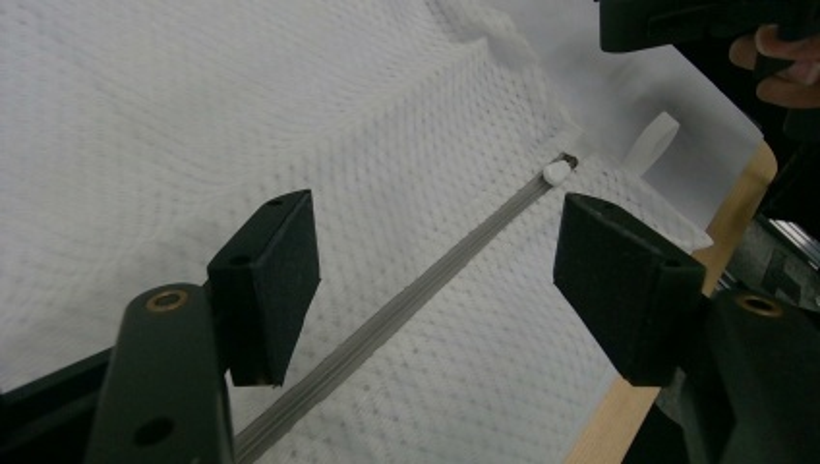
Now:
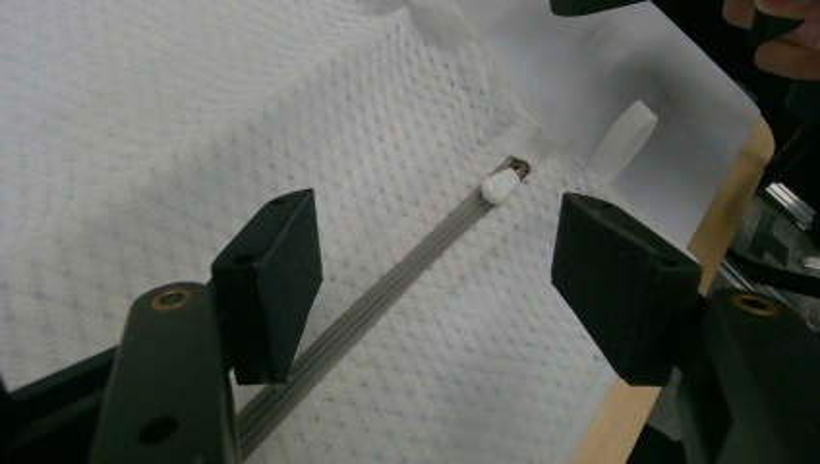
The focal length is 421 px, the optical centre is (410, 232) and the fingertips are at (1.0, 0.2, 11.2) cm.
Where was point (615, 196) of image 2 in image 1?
[645, 186]
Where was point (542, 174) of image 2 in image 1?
[587, 167]
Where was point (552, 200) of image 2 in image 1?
[595, 186]
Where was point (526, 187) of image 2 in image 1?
[576, 175]
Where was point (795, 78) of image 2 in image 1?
[790, 107]
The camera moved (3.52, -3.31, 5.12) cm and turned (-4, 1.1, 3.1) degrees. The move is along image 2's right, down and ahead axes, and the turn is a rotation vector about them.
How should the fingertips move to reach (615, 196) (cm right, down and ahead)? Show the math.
Match in image 1: (645, 186)
Lens distortion: small
Without the rotation = (645, 186) rotated by (4, -1.1, -3.1) degrees = (633, 144)
Parallax in y = 144 - 196 = -52 px
Pixels from centre = 144 - 232 = -88 px
Depth = (focal length * move down - pixels from centre * move ahead) / parallax = (421 * (-3.31) - (-88) * 5.12) / (-52) = (-1393.51 - (-450.56)) / (-52) = -942.95 / (-52) = 18.1 cm
Right of the camera = (x - centre x) * depth / focal length = (615 - 410) * 18.1 / 421 = 8.8 cm
Down from the camera = (y - centre y) * depth / focal length = (196 - 232) * 18.1 / 421 = -1.5 cm
From the fingertips = (right, down, depth) - fingertips = (8.8, -1.5, 18.1) - (1.0, 0.2, 11.2) = (7.8, -1.7, 6.9) cm
Between the fingers? no
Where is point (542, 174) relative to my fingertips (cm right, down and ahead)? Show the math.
Match in image 1: (587, 167)
Lens distortion: small
Without the rotation = (587, 167) rotated by (4, -1.1, -3.1) degrees = (575, 128)
Parallax in y = 128 - 174 = -46 px
Pixels from centre = 128 - 232 = -104 px
Depth = (focal length * move down - pixels from centre * move ahead) / parallax = (421 * (-3.31) - (-104) * 5.12) / (-46) = (-1393.51 - (-532.48)) / (-46) = -861.03 / (-46) = 18.7 cm
Right of the camera = (x - centre x) * depth / focal length = (542 - 410) * 18.7 / 421 = 5.9 cm
Down from the camera = (y - centre y) * depth / focal length = (174 - 232) * 18.7 / 421 = -2.6 cm
From the fingertips = (right, down, depth) - fingertips = (5.9, -2.6, 18.7) - (1.0, 0.2, 11.2) = (4.9, -2.8, 7.5) cm
Between the fingers? no
